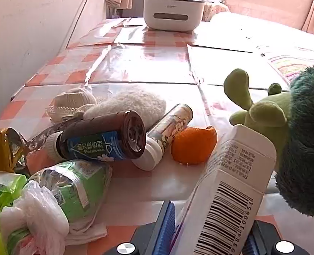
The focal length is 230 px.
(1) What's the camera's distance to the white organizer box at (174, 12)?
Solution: around 27 inches
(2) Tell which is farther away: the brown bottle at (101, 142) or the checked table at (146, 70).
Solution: the checked table
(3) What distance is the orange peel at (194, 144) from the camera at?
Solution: around 9 inches
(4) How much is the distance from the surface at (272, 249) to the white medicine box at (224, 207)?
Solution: around 1 inch
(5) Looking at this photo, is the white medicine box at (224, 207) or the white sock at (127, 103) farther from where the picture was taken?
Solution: the white sock
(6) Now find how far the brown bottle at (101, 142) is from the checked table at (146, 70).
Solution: around 11 inches
